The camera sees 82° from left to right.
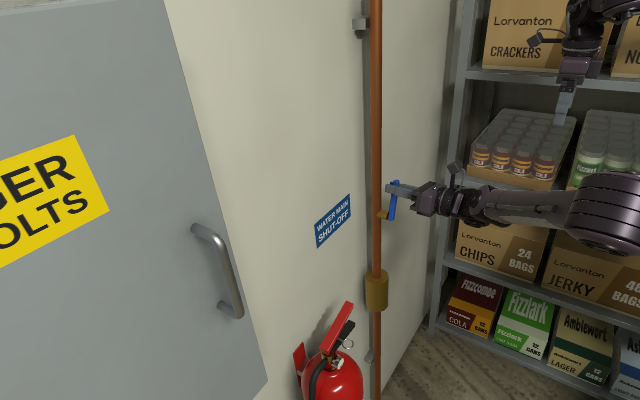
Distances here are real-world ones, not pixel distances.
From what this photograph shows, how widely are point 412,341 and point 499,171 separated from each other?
99.1cm

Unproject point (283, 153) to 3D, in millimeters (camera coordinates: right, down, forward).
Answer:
(-66, -84, 672)

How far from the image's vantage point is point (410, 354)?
178.7 cm

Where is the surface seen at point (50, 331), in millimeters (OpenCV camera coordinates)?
(-221, 108, 305)

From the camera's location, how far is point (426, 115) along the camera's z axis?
1222 millimetres

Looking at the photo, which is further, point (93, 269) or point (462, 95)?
point (462, 95)

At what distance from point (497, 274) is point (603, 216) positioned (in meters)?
1.133

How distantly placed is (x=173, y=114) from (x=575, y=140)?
1.619 m

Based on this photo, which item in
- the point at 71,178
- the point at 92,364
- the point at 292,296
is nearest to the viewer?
the point at 71,178

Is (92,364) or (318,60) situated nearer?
(92,364)

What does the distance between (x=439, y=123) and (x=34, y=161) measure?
128.6cm

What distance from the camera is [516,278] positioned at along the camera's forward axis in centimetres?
144.5

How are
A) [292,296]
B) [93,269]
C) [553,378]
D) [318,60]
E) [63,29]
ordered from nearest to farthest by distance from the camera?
[63,29]
[93,269]
[318,60]
[292,296]
[553,378]

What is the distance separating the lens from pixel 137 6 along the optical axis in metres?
0.296

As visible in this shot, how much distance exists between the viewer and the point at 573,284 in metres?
1.322

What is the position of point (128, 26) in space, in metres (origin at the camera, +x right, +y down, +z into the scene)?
(-0.152, -0.137, 0.294)

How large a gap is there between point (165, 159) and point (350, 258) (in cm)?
73.6

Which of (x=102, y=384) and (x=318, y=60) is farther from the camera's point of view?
(x=318, y=60)

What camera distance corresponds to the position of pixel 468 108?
1.627 meters

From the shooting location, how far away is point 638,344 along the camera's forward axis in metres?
1.468

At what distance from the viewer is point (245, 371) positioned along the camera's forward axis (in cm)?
54.7

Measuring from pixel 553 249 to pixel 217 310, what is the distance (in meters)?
1.265

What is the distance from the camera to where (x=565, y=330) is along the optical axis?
1.548 meters
